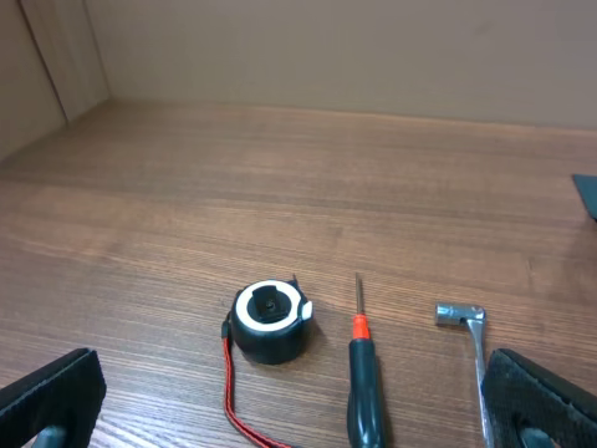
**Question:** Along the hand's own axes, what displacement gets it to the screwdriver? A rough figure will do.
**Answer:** 4 cm right, 12 cm down, 8 cm forward

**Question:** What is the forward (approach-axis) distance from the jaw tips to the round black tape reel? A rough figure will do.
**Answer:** 15 cm

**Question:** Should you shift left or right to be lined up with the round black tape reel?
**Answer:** left

